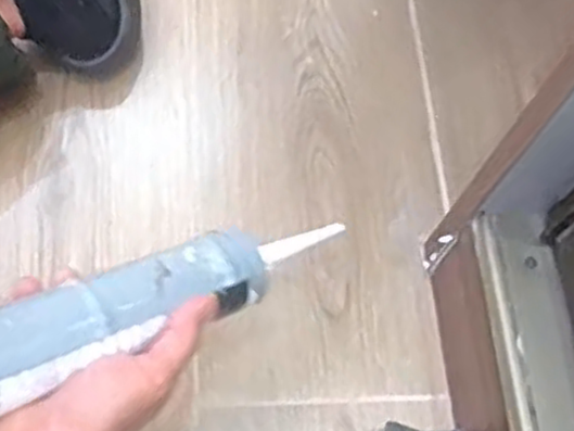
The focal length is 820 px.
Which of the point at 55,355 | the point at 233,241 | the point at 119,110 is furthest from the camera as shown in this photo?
the point at 119,110

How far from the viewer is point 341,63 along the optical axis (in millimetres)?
705

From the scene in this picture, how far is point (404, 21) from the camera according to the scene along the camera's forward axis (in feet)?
2.378

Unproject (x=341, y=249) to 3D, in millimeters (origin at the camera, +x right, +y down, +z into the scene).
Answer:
(40, 25, 628)

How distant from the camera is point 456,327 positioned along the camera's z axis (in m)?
0.615

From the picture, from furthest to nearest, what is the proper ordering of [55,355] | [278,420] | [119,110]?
1. [119,110]
2. [278,420]
3. [55,355]

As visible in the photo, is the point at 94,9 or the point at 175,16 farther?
the point at 175,16

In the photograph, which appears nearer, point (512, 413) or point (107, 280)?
point (107, 280)

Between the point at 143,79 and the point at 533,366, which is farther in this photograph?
the point at 143,79

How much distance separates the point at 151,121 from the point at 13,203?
0.424 ft

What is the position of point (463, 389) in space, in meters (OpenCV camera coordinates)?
(0.124, 0.123, 0.596)

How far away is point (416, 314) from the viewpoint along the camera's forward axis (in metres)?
0.621

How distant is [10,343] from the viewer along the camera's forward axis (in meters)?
0.394

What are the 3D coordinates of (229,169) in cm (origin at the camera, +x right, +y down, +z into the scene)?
(-4.7, -3.6, 65.0)

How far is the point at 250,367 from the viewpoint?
59.3 centimetres

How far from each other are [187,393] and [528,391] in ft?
0.745

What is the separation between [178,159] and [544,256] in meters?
0.280

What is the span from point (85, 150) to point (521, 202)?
13.02 inches

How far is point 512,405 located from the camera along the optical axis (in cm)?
50.1

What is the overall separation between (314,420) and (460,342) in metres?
0.121

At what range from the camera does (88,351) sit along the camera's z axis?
16.32 inches

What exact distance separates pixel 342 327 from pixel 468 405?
0.101 m

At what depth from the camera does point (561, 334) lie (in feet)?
1.730
